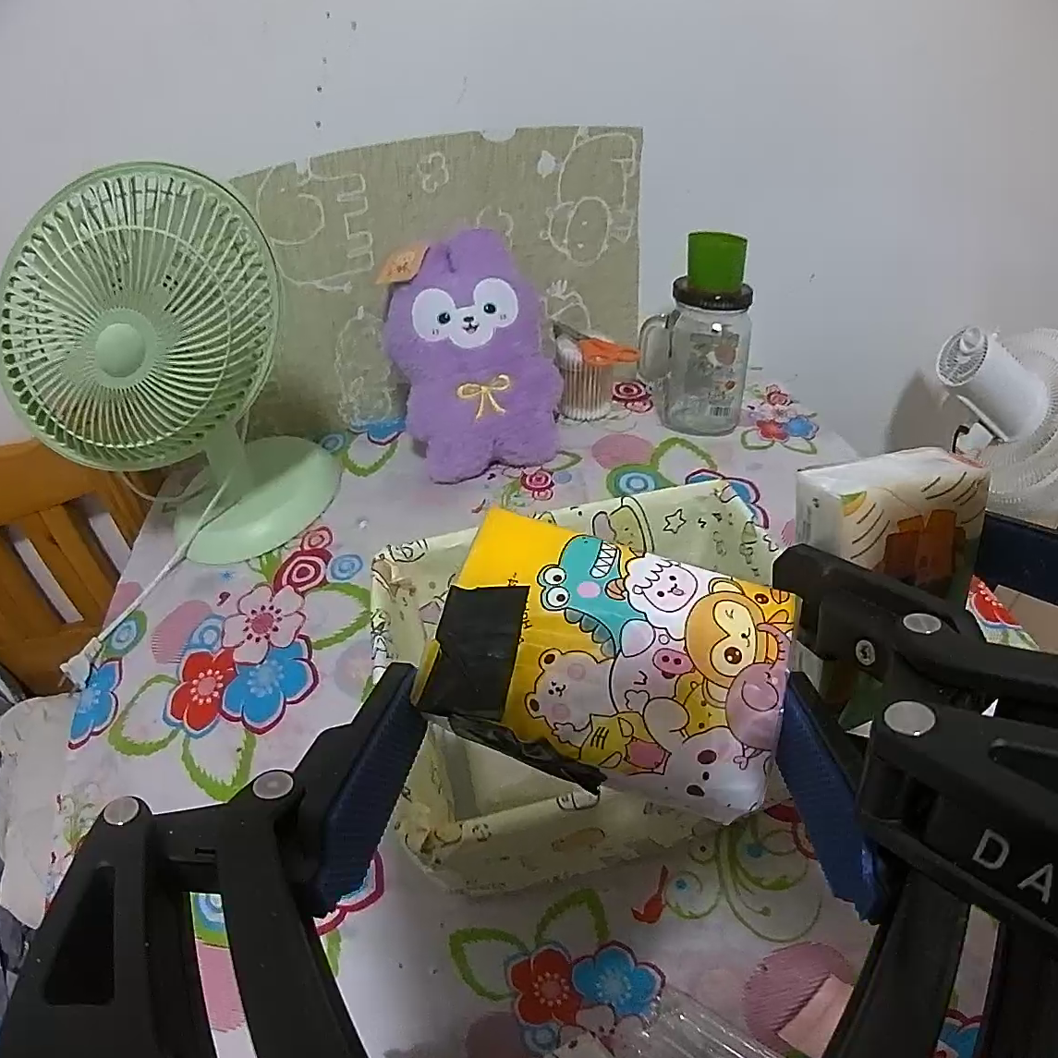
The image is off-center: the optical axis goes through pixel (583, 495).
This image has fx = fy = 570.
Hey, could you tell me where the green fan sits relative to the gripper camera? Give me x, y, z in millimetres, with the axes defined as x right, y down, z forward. -262, -131, 228
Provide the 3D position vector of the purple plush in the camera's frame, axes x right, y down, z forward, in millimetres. -108, -155, 438
